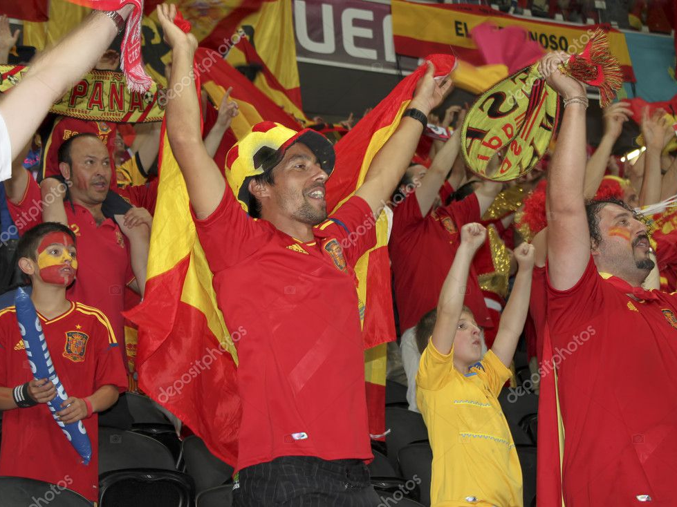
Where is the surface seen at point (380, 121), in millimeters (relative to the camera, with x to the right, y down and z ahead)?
(170, -533, 3474)

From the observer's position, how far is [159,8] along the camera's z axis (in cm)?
255

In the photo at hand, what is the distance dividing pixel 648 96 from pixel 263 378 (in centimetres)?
746

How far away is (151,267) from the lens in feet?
9.31

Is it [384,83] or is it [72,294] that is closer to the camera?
[72,294]

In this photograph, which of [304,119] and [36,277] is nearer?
[36,277]

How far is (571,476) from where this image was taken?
9.06ft

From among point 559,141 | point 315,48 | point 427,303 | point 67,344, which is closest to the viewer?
point 559,141

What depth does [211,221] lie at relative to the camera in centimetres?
246

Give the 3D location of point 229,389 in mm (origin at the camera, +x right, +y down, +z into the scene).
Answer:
(-360, 451, 2868)

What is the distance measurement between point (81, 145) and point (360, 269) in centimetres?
199

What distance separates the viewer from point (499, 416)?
3.46m

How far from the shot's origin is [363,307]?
311cm

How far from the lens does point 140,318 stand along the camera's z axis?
2761 mm

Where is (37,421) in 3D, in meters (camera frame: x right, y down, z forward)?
(-1.12, 0.63, 3.22)

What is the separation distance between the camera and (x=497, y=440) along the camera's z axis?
10.9ft

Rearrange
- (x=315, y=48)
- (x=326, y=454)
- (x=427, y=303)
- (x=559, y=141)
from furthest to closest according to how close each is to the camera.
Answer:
1. (x=315, y=48)
2. (x=427, y=303)
3. (x=559, y=141)
4. (x=326, y=454)

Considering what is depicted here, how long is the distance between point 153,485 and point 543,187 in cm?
246

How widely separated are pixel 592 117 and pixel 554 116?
6.56 meters

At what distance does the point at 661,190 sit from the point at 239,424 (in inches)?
135

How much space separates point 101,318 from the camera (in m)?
3.59

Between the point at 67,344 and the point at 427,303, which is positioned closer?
the point at 67,344

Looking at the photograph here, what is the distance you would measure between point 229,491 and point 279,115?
2.46 m
